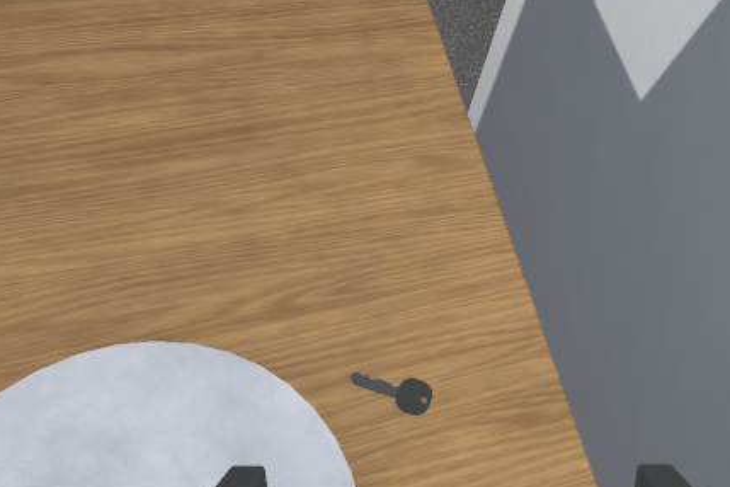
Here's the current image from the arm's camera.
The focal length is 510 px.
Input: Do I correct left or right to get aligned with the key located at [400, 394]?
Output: Left.
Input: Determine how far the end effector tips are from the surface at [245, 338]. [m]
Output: Approx. 0.183 m.
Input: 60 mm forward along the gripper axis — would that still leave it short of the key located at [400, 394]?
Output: Yes.
